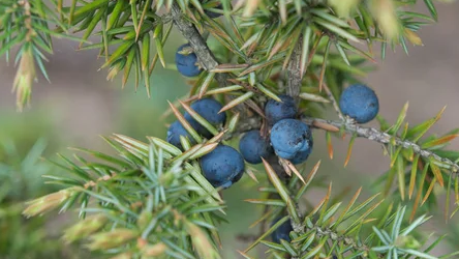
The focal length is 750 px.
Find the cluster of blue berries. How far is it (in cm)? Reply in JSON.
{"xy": [256, 141], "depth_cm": 13.6}
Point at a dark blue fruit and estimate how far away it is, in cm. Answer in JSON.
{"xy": [222, 166], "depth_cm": 12.7}
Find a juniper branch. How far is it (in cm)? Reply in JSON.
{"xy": [391, 140], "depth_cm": 13.8}
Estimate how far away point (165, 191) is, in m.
0.118
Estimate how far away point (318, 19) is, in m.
0.118
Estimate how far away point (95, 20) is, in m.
0.128
